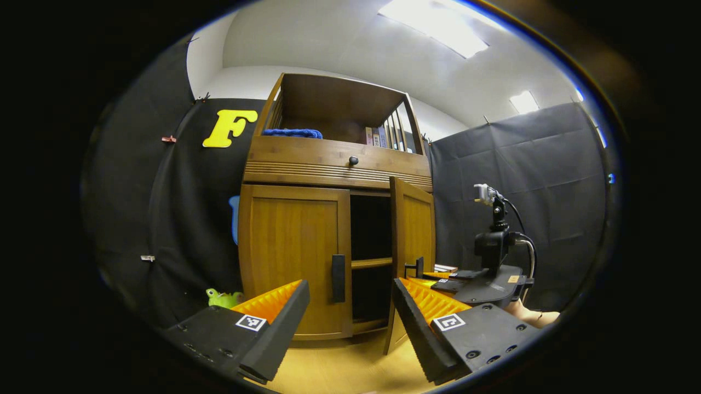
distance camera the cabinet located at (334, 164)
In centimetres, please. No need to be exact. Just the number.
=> 45
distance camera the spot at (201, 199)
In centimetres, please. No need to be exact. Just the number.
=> 65
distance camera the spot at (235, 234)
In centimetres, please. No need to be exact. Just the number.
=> 70
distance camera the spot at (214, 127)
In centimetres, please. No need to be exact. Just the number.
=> 72
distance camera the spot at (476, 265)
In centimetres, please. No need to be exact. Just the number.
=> 89
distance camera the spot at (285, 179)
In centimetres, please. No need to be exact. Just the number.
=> 40
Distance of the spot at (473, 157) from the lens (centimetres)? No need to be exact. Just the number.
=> 106
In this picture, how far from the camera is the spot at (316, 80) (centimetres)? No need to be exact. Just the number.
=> 61
